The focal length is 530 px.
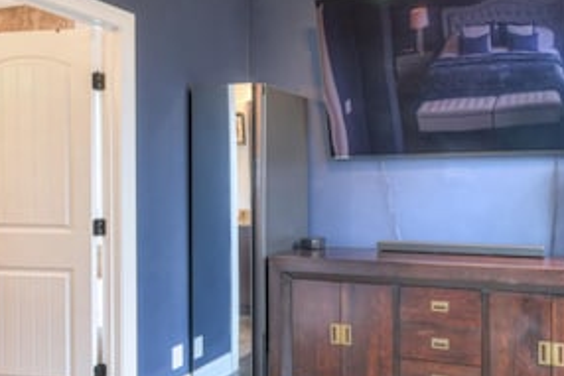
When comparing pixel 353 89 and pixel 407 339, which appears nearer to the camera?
pixel 407 339

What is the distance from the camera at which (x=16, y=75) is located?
3085 millimetres

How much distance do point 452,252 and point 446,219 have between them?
0.33m

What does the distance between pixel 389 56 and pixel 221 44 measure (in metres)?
1.13

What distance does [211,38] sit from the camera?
3518 mm

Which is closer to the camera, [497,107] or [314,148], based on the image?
[497,107]

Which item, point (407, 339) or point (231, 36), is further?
point (231, 36)

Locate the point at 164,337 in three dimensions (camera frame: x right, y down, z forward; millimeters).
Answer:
(-612, 835, 3144)

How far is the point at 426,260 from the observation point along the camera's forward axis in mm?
2777

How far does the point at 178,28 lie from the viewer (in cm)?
326

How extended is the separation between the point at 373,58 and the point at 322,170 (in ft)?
2.77

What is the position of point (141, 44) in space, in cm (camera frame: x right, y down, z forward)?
(-71, -76, 302)

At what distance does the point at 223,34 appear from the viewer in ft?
11.9

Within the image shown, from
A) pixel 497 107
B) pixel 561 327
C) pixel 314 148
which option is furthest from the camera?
pixel 314 148

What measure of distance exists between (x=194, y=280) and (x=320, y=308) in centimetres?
78

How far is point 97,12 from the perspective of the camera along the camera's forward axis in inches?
109

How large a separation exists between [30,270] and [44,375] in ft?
1.79

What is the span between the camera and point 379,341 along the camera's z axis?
284 cm

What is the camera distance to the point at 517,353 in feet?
8.11

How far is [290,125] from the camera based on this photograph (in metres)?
3.41

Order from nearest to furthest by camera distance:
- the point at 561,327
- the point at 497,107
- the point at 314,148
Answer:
the point at 561,327
the point at 497,107
the point at 314,148

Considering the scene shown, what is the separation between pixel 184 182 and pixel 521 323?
2.05 m

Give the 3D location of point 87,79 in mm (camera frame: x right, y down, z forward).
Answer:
(-932, -545, 2919)
